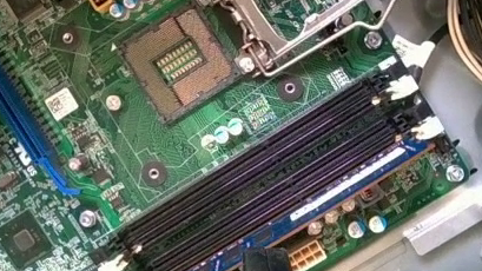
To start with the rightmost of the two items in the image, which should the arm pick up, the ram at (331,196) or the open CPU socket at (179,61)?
The ram
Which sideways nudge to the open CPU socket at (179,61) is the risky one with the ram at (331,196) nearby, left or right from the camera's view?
Right
